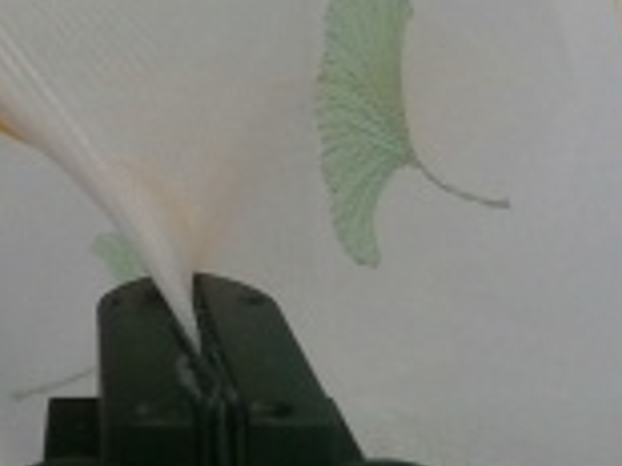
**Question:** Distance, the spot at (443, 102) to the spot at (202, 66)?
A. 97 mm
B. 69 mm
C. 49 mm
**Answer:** B. 69 mm

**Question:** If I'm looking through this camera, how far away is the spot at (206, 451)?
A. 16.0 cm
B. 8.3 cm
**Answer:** B. 8.3 cm

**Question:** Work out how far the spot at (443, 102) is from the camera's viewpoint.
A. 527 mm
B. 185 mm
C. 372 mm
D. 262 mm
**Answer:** D. 262 mm

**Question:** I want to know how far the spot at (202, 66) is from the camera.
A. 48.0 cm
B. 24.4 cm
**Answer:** B. 24.4 cm

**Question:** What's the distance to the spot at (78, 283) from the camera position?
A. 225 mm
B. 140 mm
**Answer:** A. 225 mm

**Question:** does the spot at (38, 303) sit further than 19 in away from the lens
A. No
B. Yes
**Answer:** A. No

